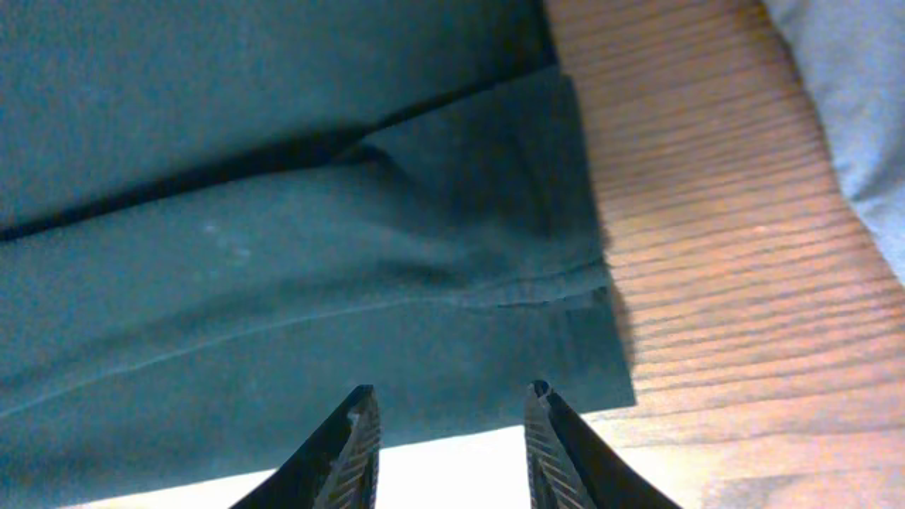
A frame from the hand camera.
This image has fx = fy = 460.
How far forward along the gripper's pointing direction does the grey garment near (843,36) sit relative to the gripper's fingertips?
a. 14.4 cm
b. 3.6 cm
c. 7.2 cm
c. 7.2 cm
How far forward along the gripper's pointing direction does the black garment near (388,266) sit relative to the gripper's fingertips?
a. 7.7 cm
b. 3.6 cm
a. 7.7 cm
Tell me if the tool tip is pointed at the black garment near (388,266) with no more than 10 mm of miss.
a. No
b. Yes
a. No
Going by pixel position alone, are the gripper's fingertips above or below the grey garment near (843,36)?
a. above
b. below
b. below
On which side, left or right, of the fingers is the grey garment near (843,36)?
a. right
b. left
a. right
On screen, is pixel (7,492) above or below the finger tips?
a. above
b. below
b. below
